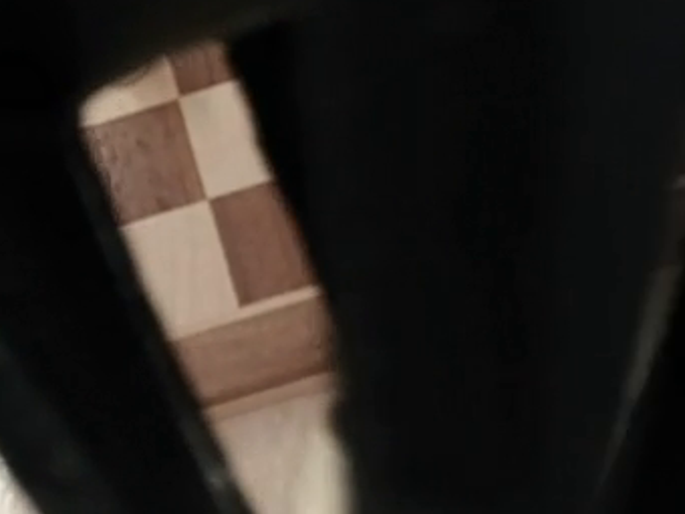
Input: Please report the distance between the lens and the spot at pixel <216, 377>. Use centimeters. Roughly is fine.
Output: 25 centimeters
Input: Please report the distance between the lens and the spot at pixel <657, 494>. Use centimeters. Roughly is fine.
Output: 7 centimeters
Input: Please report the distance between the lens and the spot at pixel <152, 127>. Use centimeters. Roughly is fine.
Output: 27 centimeters
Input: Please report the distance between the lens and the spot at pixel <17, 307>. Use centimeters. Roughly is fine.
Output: 6 centimeters
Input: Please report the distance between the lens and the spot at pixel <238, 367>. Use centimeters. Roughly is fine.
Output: 25 centimeters
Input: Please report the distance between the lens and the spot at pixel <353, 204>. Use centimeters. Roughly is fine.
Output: 4 centimeters
